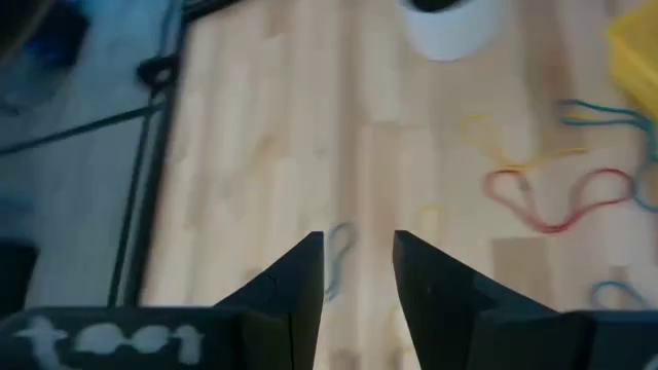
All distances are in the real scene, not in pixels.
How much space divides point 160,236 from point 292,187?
0.246 meters

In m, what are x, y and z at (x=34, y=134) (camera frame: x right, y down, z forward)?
(-2.499, -0.459, 2.774)

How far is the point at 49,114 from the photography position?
9.017 ft

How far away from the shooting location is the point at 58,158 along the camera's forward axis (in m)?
2.486

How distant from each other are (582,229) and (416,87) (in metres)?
0.223

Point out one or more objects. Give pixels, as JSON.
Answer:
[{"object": "bluish band", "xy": [339, 253]}]

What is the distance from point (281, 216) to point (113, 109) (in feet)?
8.093

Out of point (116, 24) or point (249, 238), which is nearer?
point (249, 238)

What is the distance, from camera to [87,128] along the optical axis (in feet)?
7.904

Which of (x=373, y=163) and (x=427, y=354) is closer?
(x=427, y=354)

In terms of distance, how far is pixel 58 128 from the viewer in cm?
261.7

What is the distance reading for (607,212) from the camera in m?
0.284

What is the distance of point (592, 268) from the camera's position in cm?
27.7

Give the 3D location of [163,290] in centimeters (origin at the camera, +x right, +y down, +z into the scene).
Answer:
(-24.6, 15.0, 48.7)

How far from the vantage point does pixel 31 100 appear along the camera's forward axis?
2.878 m

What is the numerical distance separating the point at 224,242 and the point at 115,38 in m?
2.942

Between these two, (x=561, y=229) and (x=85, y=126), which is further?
(x=85, y=126)

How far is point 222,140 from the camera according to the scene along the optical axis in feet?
1.706
